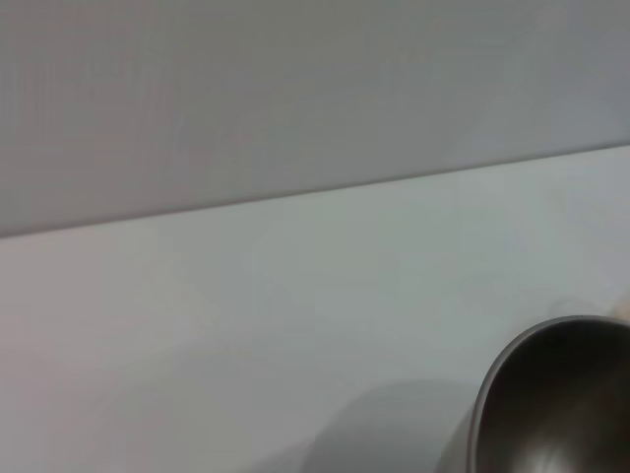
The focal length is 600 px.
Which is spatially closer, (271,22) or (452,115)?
(271,22)

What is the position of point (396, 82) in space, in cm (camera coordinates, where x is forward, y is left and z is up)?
(36.6, -5.3, 9.5)

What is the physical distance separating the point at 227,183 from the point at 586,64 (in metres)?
0.261

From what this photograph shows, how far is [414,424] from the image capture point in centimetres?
31.8

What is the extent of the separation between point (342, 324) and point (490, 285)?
0.113m

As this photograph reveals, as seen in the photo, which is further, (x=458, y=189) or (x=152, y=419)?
(x=458, y=189)

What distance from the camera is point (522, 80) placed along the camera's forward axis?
0.407 m

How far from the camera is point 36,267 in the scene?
0.329 meters

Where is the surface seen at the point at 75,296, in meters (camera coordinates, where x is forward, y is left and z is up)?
(0.324, 0.125, -0.031)

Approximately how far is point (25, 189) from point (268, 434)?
182 mm

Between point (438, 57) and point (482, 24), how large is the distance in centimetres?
3.0

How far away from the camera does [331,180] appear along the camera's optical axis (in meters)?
0.422

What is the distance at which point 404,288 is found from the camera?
0.382 meters

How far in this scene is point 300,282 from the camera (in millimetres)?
366

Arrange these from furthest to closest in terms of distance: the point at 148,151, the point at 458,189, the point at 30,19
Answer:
1. the point at 458,189
2. the point at 148,151
3. the point at 30,19

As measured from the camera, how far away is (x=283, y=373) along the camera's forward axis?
321 mm

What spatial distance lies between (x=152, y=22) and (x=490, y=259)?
267mm

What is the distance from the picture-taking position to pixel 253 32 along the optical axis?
30.1 centimetres

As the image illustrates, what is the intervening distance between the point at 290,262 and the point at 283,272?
0.033ft

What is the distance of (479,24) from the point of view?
352mm

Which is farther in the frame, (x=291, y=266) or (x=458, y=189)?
(x=458, y=189)

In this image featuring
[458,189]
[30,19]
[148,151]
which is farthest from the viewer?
[458,189]

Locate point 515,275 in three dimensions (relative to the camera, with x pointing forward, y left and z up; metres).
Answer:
(0.411, -0.141, -0.025)
